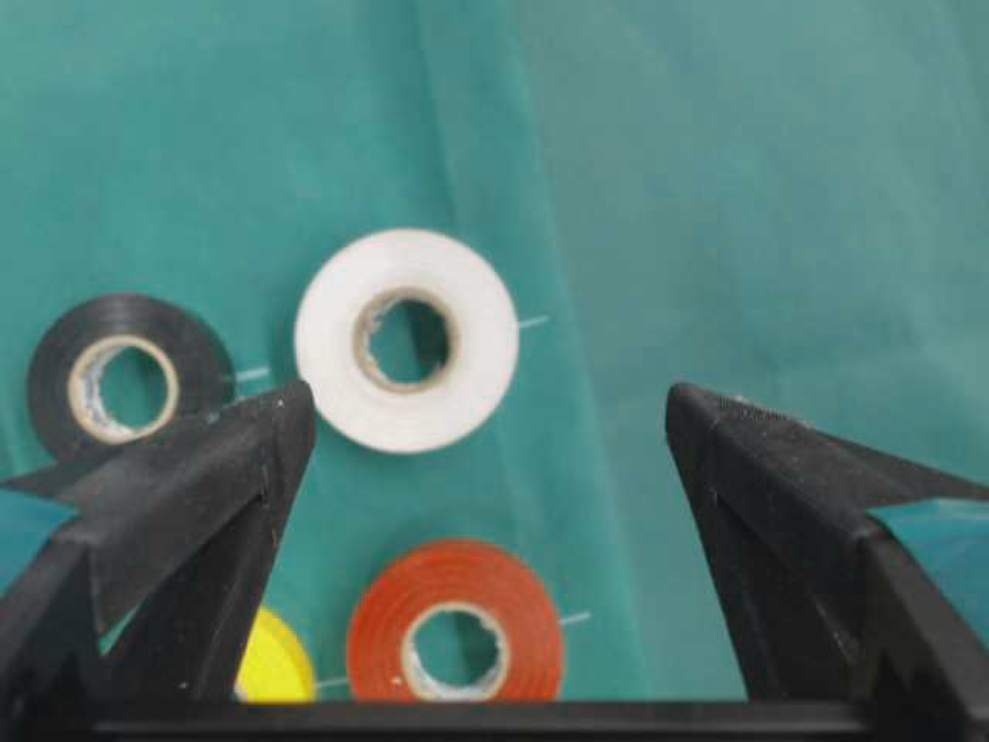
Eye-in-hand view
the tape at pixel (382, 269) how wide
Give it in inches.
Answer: About 3.1 in across.
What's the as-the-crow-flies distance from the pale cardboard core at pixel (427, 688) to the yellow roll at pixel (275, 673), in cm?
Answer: Straight line: 5.3 cm.
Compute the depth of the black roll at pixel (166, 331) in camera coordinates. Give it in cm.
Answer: Approximately 34.6 cm.
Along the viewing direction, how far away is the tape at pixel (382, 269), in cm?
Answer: Its depth is about 34.6 cm.
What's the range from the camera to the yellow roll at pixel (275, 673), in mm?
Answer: Maybe 344 mm.
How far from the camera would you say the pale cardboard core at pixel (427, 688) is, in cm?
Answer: It's roughly 34.7 cm from the lens.
